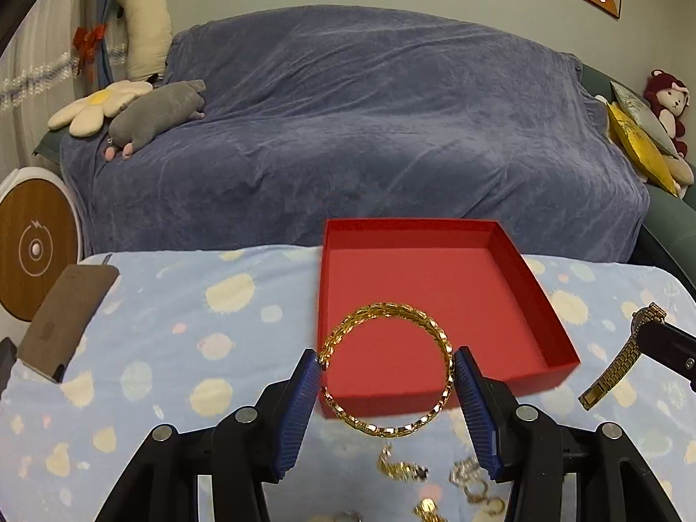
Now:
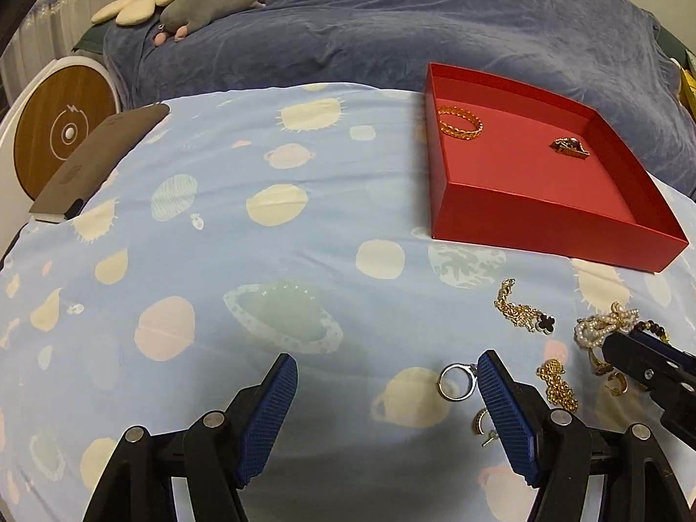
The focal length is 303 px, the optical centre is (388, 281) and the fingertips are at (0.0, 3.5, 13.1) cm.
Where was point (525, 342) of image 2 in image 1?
[401, 491]
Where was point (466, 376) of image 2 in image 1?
[354, 520]
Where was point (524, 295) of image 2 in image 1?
[401, 453]
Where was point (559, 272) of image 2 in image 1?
[434, 429]
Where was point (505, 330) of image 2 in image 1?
[384, 484]
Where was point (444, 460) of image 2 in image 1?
out of view
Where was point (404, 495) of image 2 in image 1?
out of view
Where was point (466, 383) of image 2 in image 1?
out of view
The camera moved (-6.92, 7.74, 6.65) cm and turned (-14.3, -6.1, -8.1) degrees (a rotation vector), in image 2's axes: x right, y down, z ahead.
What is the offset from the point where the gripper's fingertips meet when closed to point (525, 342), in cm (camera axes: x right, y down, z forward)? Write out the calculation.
Same point in image 1: (401, 491)
Lens distortion: too large to triangulate
Depth ~ 16.7 cm
Right of the camera ~ 8.3 cm
Down from the camera ~ 3.7 cm
Offset = (right, down, depth) - fingertips = (8.3, 3.7, 16.7) - (0.0, 3.5, 13.1) = (8.3, 0.2, 3.6) cm
Between the fingers? no
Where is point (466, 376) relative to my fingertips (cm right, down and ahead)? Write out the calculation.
Same point in image 1: (354, 520)
Lens distortion: too large to triangulate
Depth ~ 15.3 cm
Right of the camera ~ 4.2 cm
Down from the camera ~ 5.1 cm
Offset = (right, down, depth) - fingertips = (4.2, 5.1, 15.3) - (0.0, 3.5, 13.1) = (4.2, 1.6, 2.2) cm
Between the fingers? no
